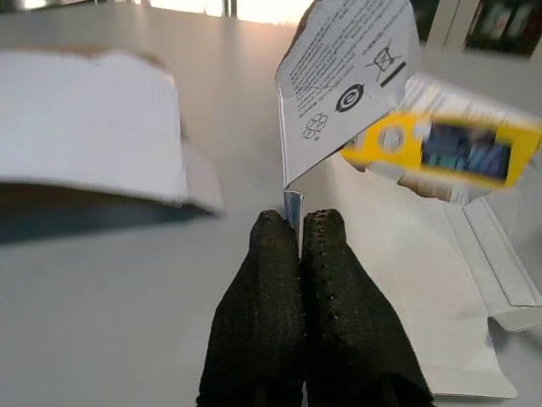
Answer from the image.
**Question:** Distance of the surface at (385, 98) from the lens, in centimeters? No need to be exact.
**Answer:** 9 cm

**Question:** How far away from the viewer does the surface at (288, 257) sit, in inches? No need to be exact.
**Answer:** 3 in

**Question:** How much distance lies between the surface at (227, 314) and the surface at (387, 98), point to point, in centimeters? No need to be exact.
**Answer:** 7 cm

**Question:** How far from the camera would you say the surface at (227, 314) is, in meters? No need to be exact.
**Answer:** 0.06 m

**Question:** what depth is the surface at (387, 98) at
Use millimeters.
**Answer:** 88 mm

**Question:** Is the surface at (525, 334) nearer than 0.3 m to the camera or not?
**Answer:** yes

